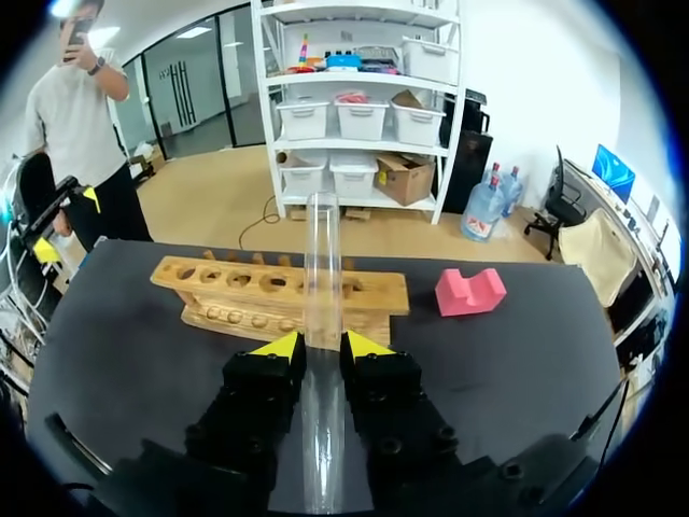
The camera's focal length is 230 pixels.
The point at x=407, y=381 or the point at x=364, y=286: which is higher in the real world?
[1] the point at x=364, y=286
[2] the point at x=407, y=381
[2]
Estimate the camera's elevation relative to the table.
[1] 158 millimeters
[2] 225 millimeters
[2]
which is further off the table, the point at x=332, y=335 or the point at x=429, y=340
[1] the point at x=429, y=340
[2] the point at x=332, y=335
[2]
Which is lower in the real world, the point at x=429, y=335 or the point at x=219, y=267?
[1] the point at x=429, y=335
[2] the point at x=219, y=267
[1]
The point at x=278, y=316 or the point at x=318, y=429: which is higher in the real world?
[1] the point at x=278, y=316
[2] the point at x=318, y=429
[2]
